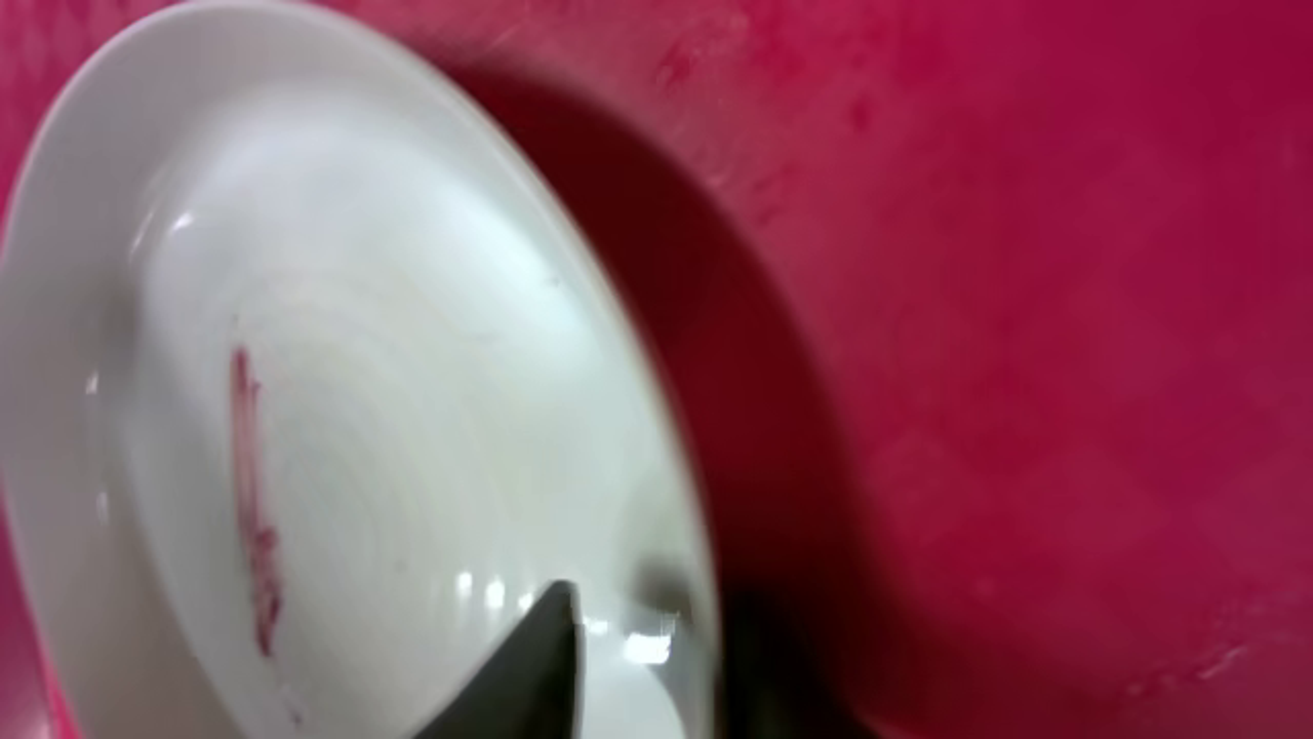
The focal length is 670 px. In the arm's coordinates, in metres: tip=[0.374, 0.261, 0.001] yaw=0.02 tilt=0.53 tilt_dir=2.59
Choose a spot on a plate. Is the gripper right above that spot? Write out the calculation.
Plate: pixel (339, 440)
Where the gripper would land: (658, 601)
Gap right in the picture ≈ -0.071 m
Gap up in the picture ≈ 0.014 m
Picture right, in the arm's axes = (cos(yaw), sin(yaw)) = (cos(0.02), sin(0.02)) = (1.000, 0.020)
Picture up, in the arm's axes = (-sin(yaw), cos(yaw)) = (-0.020, 1.000)
Move = gap right × picture right + gap up × picture up = -0.071 × (1.000, 0.020) + 0.014 × (-0.020, 1.000) = (-0.071, 0.013) m
Target = tip + move = (0.374, 0.261) + (-0.071, 0.013) = (0.303, 0.274) m
Distance to move = √((-0.071)² + 0.013²) = 0.072 m
Lined up (within 0.02 m)? 0.072 ≥ 0.02, so no
